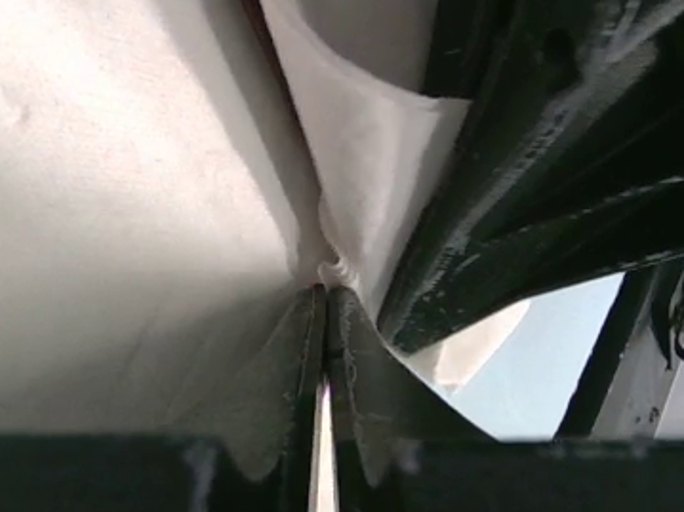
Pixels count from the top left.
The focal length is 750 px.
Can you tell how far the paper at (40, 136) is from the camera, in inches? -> About 3.9 inches.
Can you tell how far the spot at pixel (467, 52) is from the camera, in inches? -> About 4.8 inches.
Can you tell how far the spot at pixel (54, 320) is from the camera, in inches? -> About 4.2 inches.
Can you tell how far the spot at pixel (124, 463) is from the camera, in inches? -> About 1.4 inches.
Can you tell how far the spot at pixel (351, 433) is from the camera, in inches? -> About 3.1 inches.
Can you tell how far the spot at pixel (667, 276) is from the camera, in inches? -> About 16.2 inches.
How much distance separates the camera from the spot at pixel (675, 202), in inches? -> About 5.7 inches.
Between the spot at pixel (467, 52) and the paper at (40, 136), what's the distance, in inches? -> About 2.7 inches.
